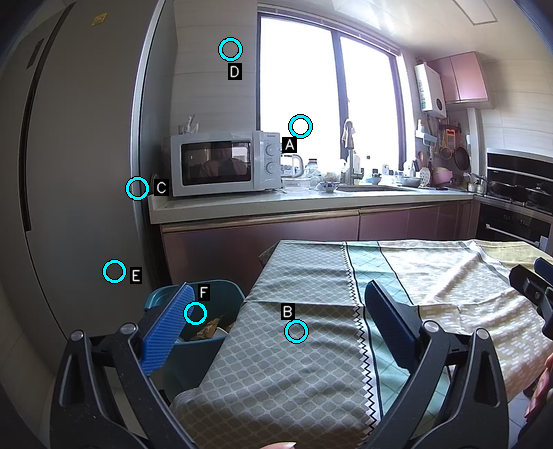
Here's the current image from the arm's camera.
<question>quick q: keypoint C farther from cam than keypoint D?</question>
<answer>No.</answer>
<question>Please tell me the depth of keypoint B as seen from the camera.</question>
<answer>Approx. 23 centimetres.</answer>
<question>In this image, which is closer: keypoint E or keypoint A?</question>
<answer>Keypoint E.</answer>
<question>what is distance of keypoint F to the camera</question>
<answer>Approx. 42 centimetres.</answer>
